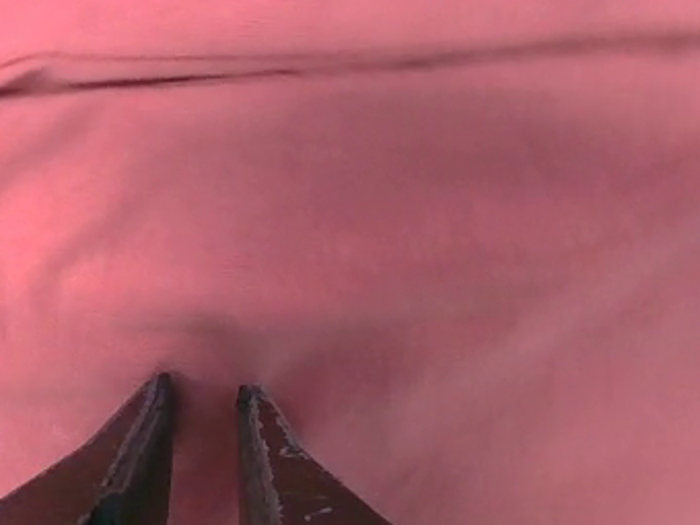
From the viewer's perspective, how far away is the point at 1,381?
14.2cm

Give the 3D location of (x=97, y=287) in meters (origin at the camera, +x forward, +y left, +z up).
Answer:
(0.143, 0.046, -0.004)

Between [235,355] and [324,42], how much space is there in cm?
5.9

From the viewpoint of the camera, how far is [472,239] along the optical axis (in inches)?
6.12

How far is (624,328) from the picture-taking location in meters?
0.169

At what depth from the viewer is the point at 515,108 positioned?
154 millimetres

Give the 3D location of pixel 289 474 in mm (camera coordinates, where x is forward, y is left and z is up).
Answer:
(98, 8, -26)

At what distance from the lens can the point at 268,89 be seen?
14.3 centimetres

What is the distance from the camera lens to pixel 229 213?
145mm

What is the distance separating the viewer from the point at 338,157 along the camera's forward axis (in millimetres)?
148

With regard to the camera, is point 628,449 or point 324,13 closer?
point 324,13

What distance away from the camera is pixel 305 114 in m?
0.146

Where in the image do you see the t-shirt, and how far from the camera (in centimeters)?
(239,118), 14.3 centimeters

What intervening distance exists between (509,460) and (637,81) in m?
0.077

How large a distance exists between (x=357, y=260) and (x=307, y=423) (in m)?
0.033

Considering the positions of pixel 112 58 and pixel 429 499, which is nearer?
pixel 112 58

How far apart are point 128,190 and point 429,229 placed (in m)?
0.056
